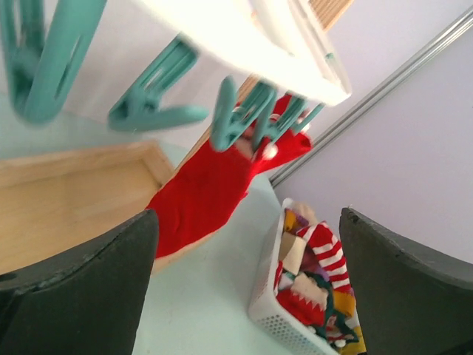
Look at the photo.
A person facing toward the camera: which side of the teal clip at (x=42, y=64) is the teal clothespin at (x=231, y=120) on for them, left or right?
left
From the camera's viewpoint, would 'go right of the teal clothespin at (x=231, y=120)' be a good hint for finding the teal clip at (x=42, y=64)?
no
Dragging both straight at the camera, does the teal clothespin at (x=231, y=120) reach it after the teal clip at (x=42, y=64)?
yes
